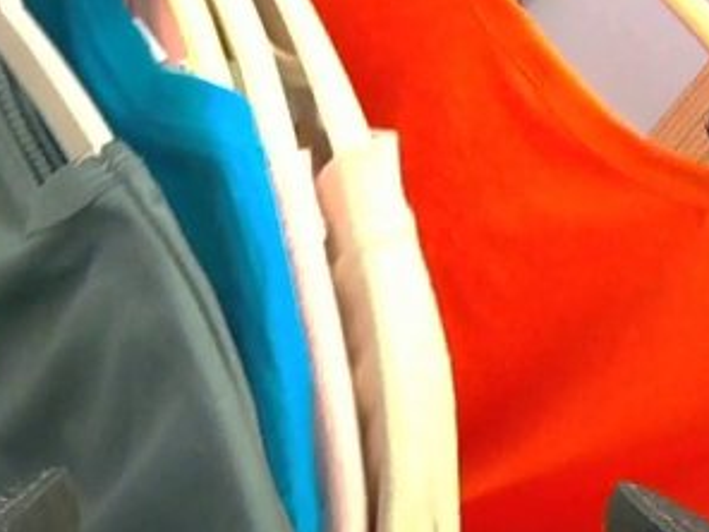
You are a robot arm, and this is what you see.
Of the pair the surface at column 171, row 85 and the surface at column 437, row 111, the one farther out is the surface at column 437, row 111.
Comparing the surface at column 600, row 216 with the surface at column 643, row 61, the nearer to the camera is the surface at column 600, row 216.
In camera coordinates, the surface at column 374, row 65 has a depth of 400 millimeters.
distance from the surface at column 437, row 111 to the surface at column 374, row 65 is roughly 39 millimeters
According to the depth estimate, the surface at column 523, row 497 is 375 millimeters from the camera.
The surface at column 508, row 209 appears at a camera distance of 356 millimeters.
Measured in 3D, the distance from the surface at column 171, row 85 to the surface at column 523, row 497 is 209 millimeters.
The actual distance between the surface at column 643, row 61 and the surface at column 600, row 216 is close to 527 millimeters.
